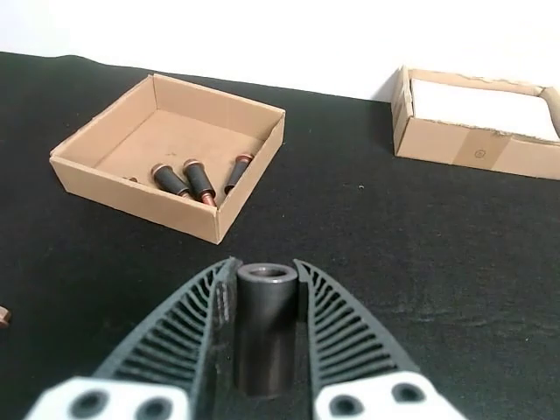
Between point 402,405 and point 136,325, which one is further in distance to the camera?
point 136,325

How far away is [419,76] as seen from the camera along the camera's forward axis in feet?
1.560

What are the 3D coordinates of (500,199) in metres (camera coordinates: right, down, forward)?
(0.211, -0.010, 0.399)

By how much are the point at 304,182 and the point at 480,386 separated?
0.226 metres

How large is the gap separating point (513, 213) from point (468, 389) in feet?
0.640

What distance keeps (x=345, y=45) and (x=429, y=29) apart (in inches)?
3.74

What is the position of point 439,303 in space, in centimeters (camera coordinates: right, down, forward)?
(11.7, 7.3, 31.0)

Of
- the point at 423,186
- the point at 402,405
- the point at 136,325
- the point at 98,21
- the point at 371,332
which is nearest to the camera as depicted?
the point at 402,405

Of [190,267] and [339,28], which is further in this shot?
[339,28]

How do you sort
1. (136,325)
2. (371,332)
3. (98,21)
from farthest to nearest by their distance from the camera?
(98,21) → (136,325) → (371,332)

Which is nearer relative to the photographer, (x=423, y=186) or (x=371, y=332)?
(x=371, y=332)

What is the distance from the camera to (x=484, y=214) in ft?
1.254

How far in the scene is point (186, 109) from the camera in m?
0.444

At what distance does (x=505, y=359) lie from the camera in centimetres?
28.1

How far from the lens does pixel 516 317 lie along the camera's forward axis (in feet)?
1.004

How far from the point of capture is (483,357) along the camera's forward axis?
281 millimetres

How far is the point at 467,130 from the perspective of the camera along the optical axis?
399 millimetres

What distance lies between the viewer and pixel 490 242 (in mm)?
358

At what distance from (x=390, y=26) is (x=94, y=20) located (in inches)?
14.14

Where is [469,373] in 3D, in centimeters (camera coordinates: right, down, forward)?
(12.3, 11.2, 27.2)

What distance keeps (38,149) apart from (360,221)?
1.080 ft

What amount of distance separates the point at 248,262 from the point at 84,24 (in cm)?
39.3

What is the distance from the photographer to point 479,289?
0.321m
